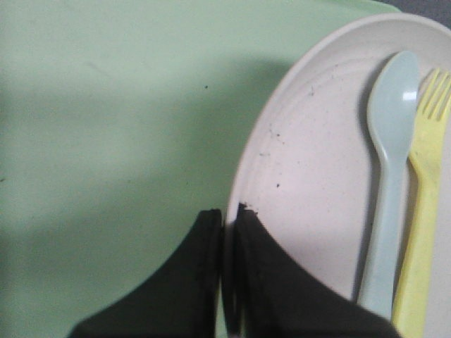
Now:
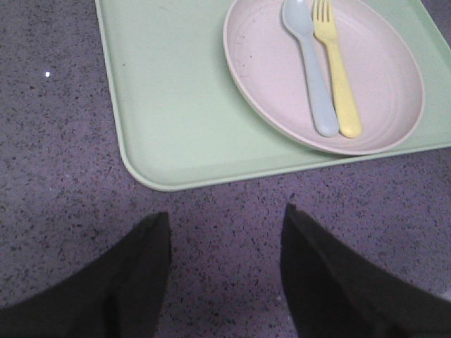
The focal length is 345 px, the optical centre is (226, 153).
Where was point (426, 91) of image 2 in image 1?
hidden
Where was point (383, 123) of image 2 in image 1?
hidden
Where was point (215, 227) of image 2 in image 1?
out of view
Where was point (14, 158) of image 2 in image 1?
out of view
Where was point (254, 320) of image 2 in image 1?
out of view
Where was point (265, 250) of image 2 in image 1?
out of view
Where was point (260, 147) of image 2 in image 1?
hidden
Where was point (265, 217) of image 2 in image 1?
out of view
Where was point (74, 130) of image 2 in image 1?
out of view
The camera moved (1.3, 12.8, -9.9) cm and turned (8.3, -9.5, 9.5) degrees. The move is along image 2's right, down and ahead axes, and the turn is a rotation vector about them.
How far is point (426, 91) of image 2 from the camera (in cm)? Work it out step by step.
Same point in image 1: hidden, so can't triangulate
Depth by eye ≈ 37.2 cm
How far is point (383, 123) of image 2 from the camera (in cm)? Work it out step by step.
Same point in image 1: hidden, so can't triangulate
Depth by eye ≈ 32.1 cm
